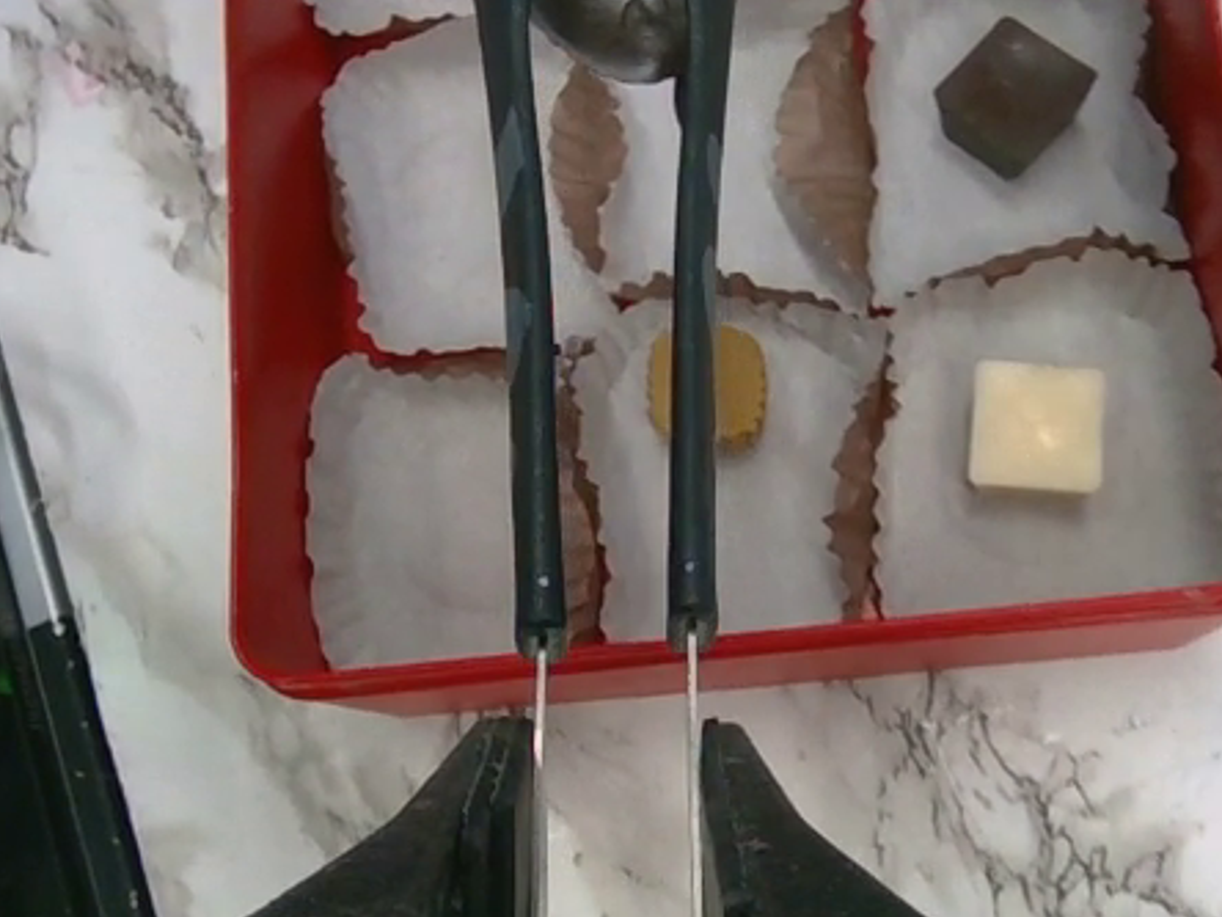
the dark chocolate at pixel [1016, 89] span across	29 millimeters
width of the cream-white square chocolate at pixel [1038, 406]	26 millimeters
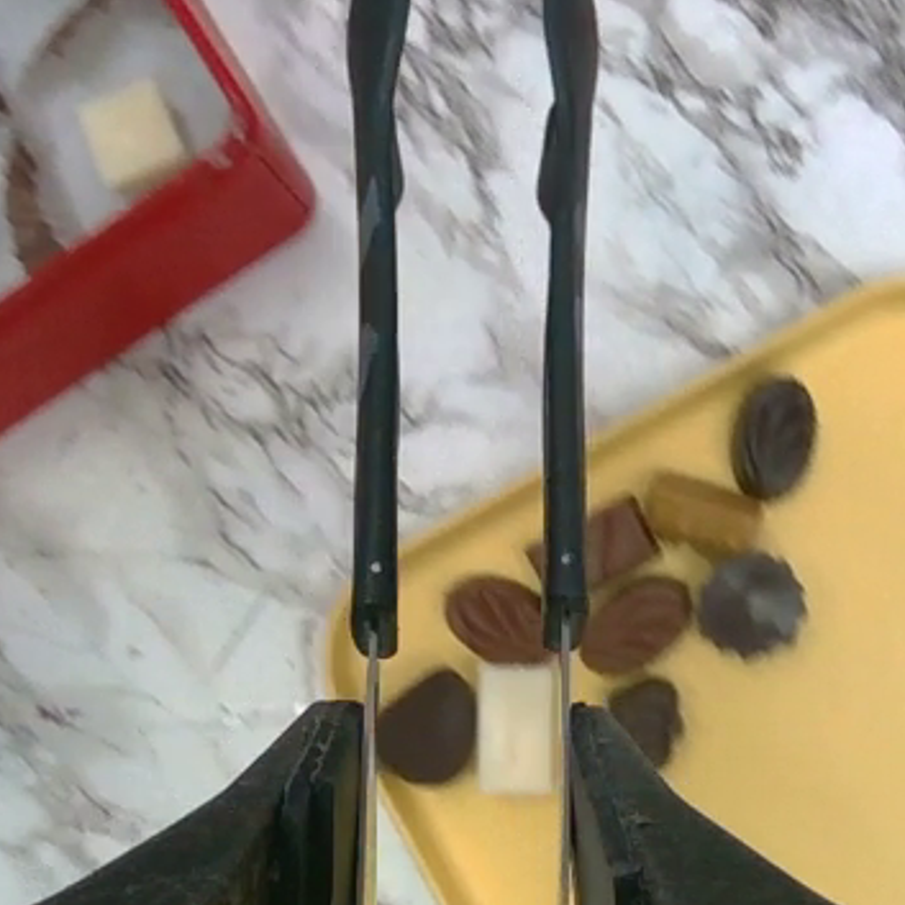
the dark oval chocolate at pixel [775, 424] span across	23 millimeters
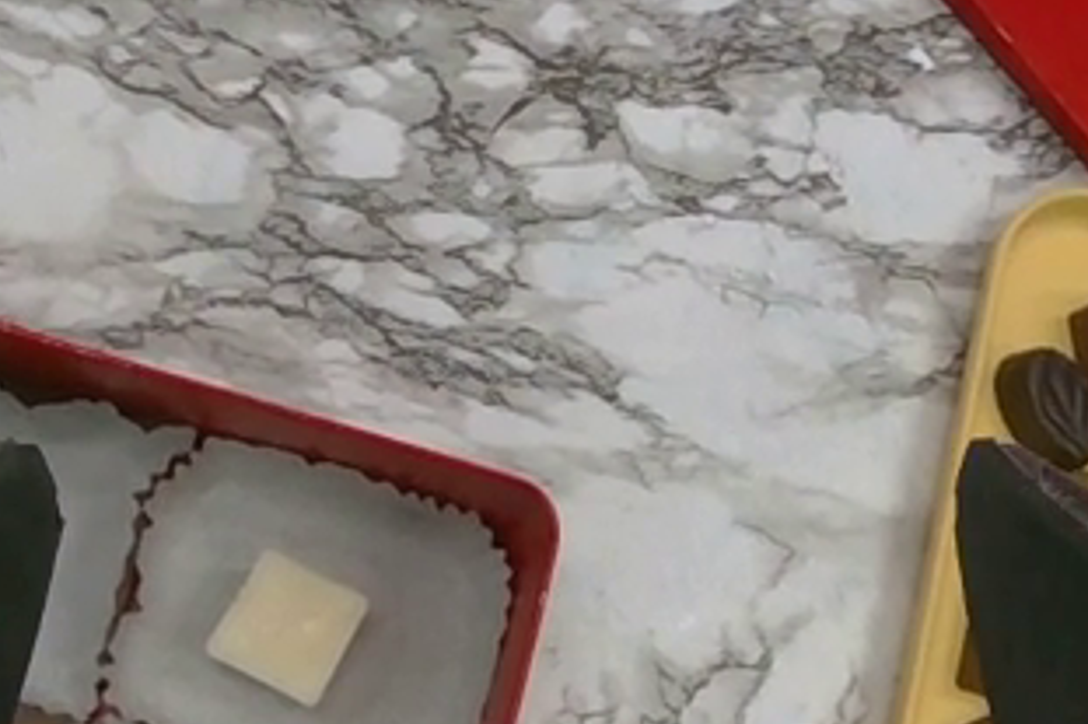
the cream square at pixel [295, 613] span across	26 millimeters
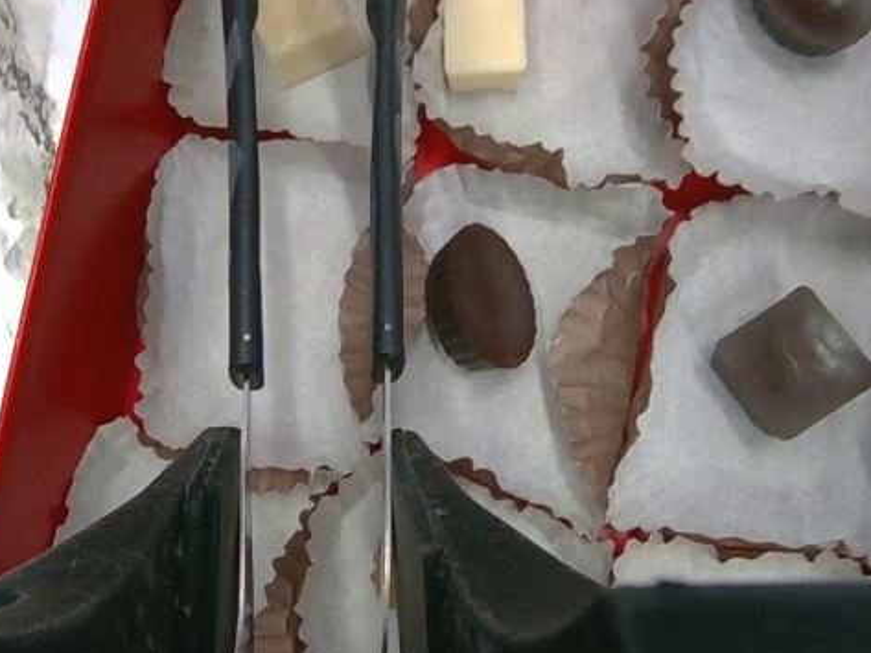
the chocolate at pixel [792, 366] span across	28 millimeters
